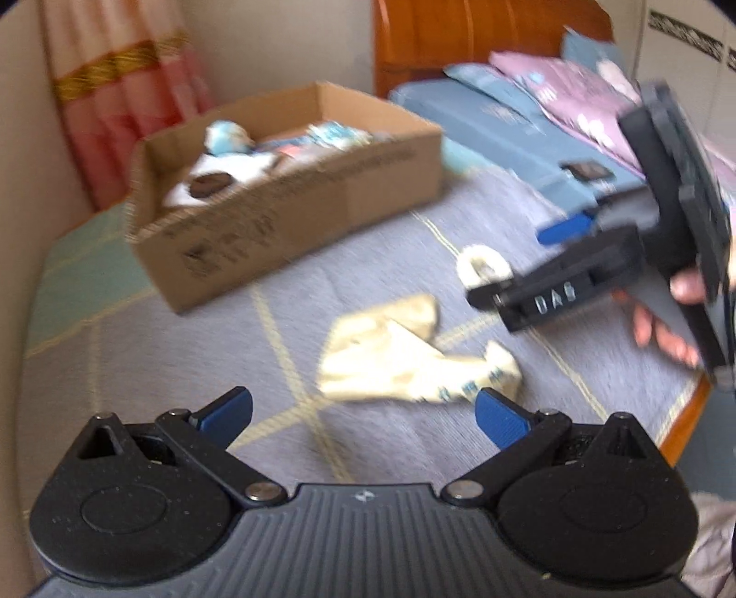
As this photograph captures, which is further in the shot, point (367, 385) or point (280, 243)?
point (280, 243)

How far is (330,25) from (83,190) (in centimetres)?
94.2

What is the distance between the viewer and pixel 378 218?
281 millimetres

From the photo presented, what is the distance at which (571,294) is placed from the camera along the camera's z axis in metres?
0.14

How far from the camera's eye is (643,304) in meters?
0.15

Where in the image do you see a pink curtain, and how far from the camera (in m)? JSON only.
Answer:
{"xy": [124, 106], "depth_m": 0.476}

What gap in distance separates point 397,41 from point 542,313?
1116 millimetres

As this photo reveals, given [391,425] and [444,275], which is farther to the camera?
[444,275]

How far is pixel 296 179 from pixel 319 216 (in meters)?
0.04

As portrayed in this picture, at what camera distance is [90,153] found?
1.585 ft

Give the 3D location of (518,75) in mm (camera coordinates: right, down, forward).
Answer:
(470, -712, 786)

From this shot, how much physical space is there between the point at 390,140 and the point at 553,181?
54.9cm

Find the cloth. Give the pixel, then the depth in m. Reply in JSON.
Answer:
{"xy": [396, 359], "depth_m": 0.189}

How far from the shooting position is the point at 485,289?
0.21 meters

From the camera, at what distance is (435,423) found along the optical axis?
17.9cm

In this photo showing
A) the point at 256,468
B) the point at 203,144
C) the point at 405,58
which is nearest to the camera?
the point at 256,468

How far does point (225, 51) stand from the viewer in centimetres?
78.3

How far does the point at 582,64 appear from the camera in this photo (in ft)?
3.37

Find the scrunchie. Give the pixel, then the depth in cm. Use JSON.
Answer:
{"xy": [483, 269], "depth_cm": 25.1}

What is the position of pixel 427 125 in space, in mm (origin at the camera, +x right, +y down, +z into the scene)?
(55, -159, 263)
